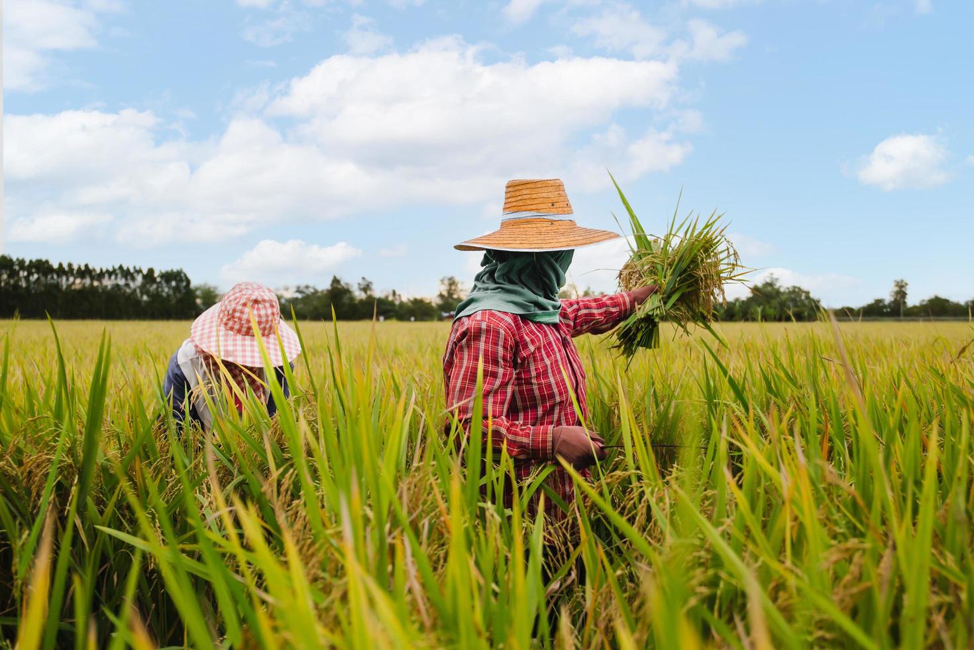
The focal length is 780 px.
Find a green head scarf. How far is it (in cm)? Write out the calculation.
Pixel: (519, 284)
Edge pixels: (457, 306), (564, 276)
Size in pixels = √((564 − 457)² + (306 − 276)²) = 111 px
True size ≈ 27.6 cm
Distance = focal length × true size ÷ size in pixels = 780 × 27.6 ÷ 111 = 193.9 cm
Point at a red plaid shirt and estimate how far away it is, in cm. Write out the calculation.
Pixel: (527, 379)
Edge pixels: (505, 504), (562, 301)
Size in pixels = √((562 − 505)² + (504 − 301)²) = 211 px
True size ≈ 50.4 cm
Distance = focal length × true size ÷ size in pixels = 780 × 50.4 ÷ 211 = 186.3 cm
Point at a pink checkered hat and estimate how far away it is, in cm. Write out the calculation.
Pixel: (238, 327)
Edge pixels: (193, 322), (296, 334)
Size in pixels = √((296 − 193)² + (334 − 322)²) = 104 px
True size ≈ 31.8 cm
Distance = focal length × true size ÷ size in pixels = 780 × 31.8 ÷ 104 = 238.5 cm
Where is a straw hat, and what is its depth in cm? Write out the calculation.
Pixel: (538, 221)
Edge pixels: (454, 247), (617, 235)
Size in pixels = √((617 − 454)² + (247 − 235)²) = 163 px
True size ≈ 41.9 cm
Distance = focal length × true size ÷ size in pixels = 780 × 41.9 ÷ 163 = 200.5 cm
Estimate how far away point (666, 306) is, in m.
2.096
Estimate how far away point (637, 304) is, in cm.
213.6
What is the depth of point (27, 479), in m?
1.567
